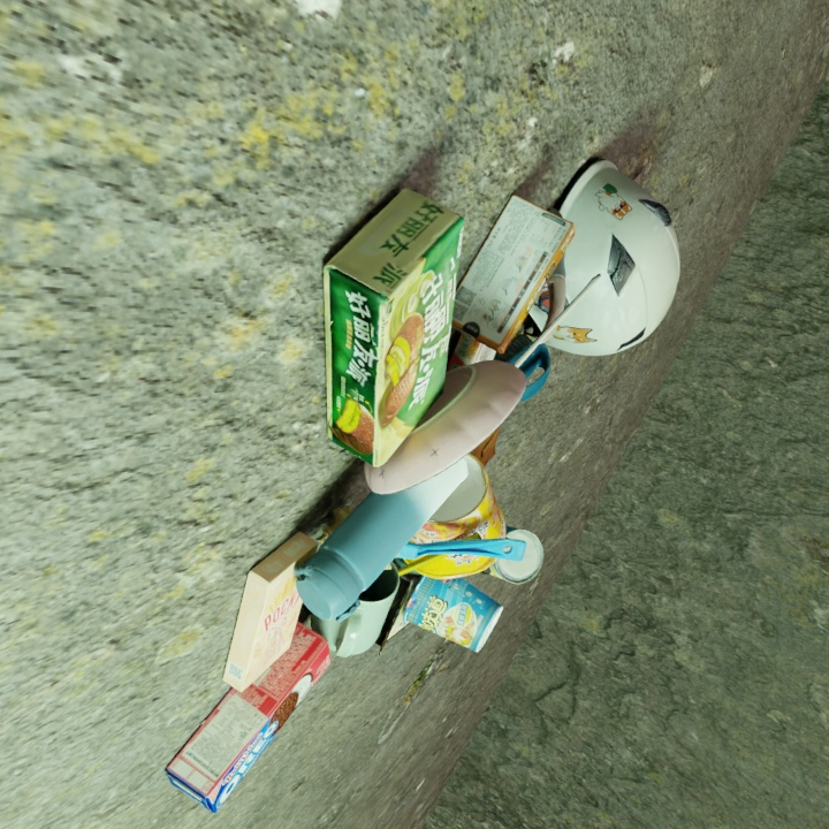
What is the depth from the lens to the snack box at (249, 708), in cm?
111.8
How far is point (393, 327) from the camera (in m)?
0.88
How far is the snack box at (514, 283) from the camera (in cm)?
109.8
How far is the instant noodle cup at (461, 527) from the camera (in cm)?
127.0
